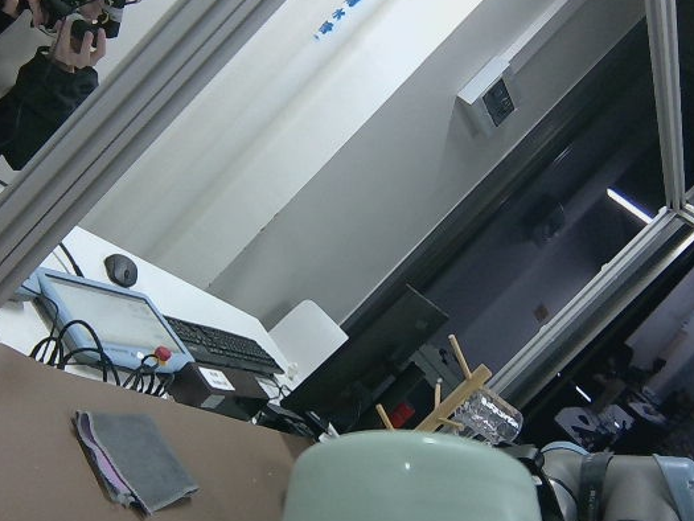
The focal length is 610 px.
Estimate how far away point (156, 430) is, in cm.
75.4
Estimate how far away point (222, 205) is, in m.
2.707
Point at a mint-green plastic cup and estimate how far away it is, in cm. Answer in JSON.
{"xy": [394, 511], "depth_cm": 10.4}
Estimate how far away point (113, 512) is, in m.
0.600
